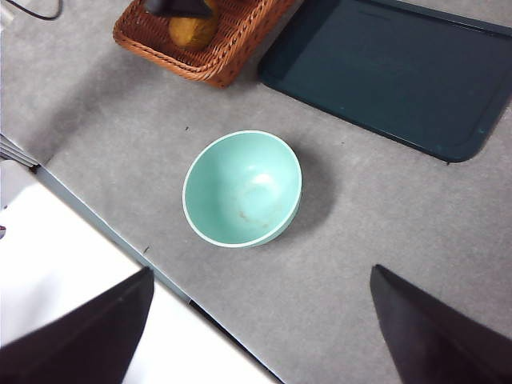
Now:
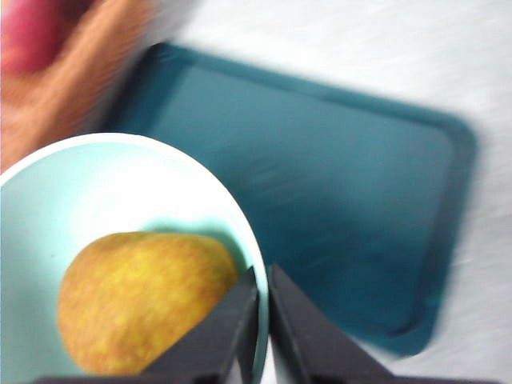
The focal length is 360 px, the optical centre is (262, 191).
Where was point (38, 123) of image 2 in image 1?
[265, 12]
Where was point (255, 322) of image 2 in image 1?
on the gripper
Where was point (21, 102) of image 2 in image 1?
[241, 13]
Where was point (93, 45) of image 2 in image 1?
out of view
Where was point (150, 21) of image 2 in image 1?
out of view
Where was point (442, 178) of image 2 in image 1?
[506, 65]
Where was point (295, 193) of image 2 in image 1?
[404, 69]
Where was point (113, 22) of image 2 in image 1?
out of view
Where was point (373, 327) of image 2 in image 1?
[439, 142]
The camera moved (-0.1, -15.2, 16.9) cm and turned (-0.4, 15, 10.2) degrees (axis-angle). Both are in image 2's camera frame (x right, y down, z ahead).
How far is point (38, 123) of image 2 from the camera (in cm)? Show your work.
Match in image 1: (265, 12)
Lens distortion: small
With the camera's turn undone = (265, 12) rotated by (0.4, -15, -10.2) degrees = (135, 12)
Shift in y = 12 - 123 = -111 px
Pixels from centre = 12 - 191 = -179 px
Depth = (focal length * move down - pixels from centre * move ahead) / shift = (360 * (-15.2) - (-179) * 16.9) / (-111) = (-5472 - (-3025.1)) / (-111) = -2446.9 / (-111) = 22.0 cm
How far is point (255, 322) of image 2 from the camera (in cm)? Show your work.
Match in image 1: it moves with the camera, so can't triangulate
Depth: about 10.2 cm
